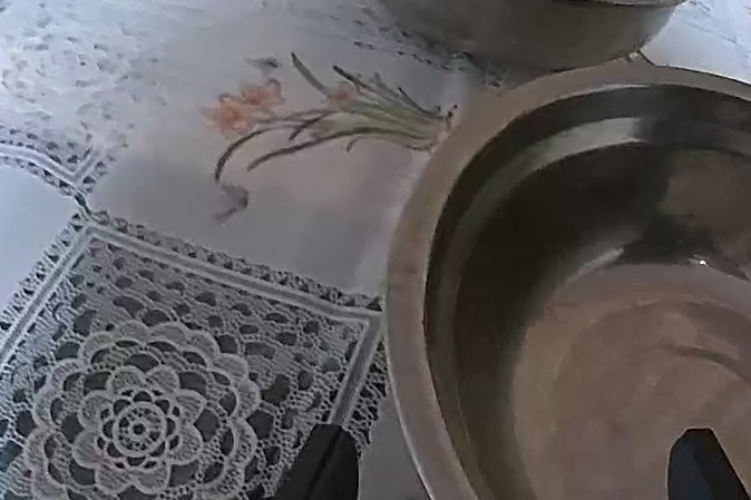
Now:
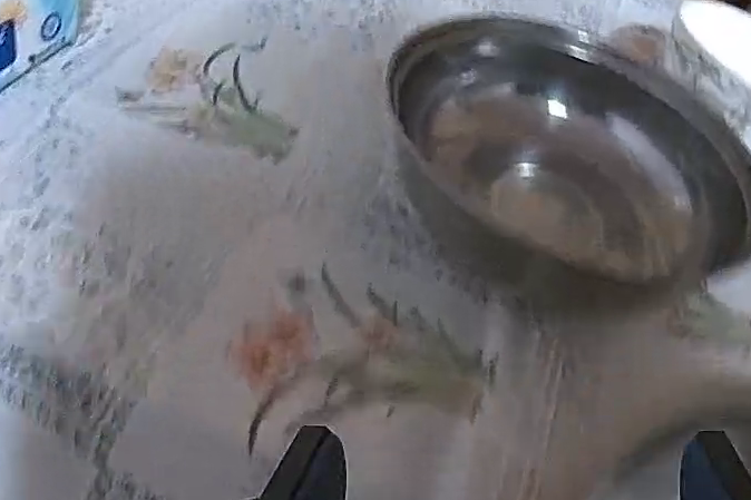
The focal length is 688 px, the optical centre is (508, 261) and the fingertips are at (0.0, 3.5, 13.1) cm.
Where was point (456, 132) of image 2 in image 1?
out of view
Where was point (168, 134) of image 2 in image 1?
out of view
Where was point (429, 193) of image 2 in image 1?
out of view
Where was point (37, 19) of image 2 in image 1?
out of view
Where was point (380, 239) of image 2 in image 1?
[346, 30]
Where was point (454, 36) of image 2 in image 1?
out of view
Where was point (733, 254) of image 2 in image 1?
[676, 1]
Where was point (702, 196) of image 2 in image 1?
out of view
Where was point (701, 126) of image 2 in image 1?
out of view
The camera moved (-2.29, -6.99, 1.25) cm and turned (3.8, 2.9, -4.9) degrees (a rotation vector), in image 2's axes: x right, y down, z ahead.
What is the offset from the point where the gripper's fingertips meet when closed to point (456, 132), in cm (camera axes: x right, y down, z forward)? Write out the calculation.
Same point in image 1: out of view, so can't triangulate
Depth ~ 25.9 cm
Right of the camera = (x - centre x) * depth / focal length = (456 - 508) * 25.9 / 688 = -2.0 cm
Down from the camera = (y - centre y) * depth / focal length = (132 - 261) * 25.9 / 688 = -4.9 cm
From the fingertips = (right, down, depth) - fingertips = (-2.0, -4.9, 25.9) - (0.0, 3.5, 13.1) = (-2.0, -8.4, 12.8) cm
Would closing now pinch that exact spot? no
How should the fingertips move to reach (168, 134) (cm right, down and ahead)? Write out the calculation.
Same point in image 1: out of view, so can't triangulate
Depth ~ 23.7 cm
Right of the camera ~ -13.0 cm
Down from the camera ~ -4.9 cm
From the fingertips = (right, down, depth) - fingertips = (-13.0, -4.9, 23.7) - (0.0, 3.5, 13.1) = (-13.0, -8.4, 10.6) cm
Would closing now pinch that exact spot? no
